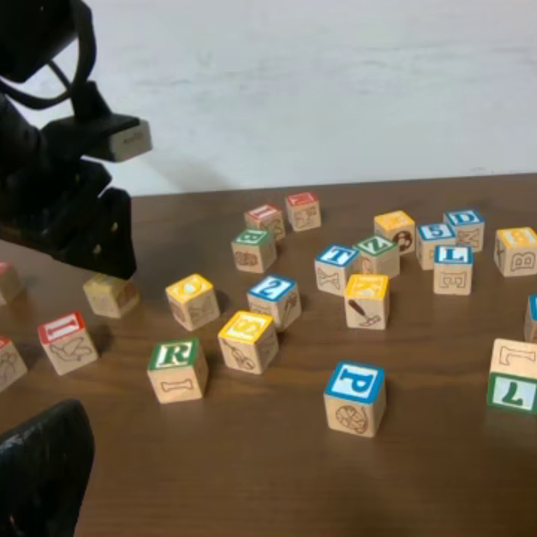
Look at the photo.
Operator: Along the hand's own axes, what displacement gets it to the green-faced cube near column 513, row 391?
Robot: 10.8 centimetres right, then 11.7 centimetres down, then 16.1 centimetres forward
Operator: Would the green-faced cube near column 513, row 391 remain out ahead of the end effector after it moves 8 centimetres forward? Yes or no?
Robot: yes
